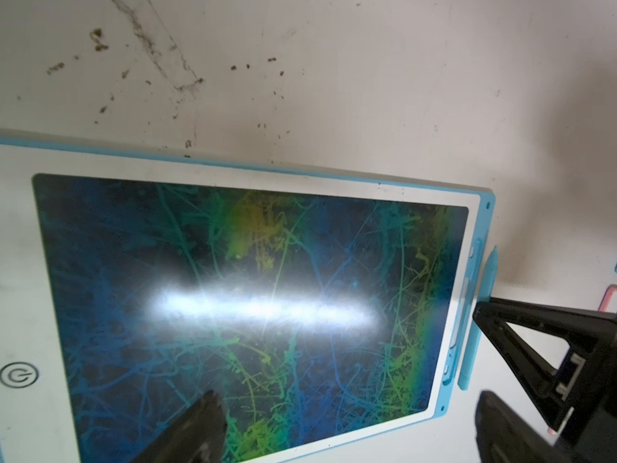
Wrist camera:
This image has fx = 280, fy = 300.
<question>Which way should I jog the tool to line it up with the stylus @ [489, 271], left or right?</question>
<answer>Right</answer>
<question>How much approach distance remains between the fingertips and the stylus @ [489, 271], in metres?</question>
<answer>0.132 metres</answer>
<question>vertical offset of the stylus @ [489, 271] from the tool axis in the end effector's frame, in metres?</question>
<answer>0.032 metres down</answer>
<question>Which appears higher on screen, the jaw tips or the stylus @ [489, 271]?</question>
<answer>The stylus @ [489, 271]</answer>
